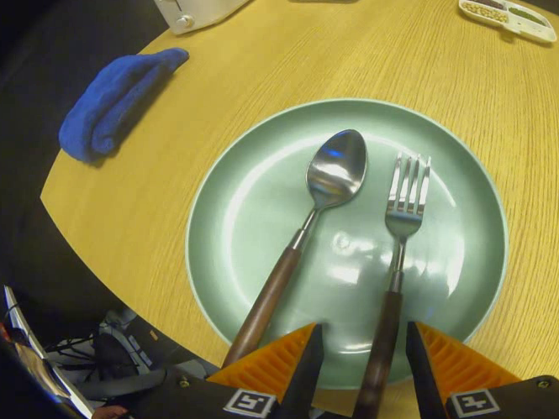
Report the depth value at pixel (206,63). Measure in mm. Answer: 327 mm
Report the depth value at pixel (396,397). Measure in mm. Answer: 132 mm
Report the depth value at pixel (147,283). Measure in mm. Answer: 235 mm
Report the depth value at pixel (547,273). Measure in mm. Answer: 123 mm
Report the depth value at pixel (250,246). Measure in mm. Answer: 194 mm
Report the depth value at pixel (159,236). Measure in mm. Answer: 244 mm
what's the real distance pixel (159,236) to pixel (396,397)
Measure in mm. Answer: 244 mm
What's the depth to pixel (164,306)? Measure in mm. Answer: 221 mm
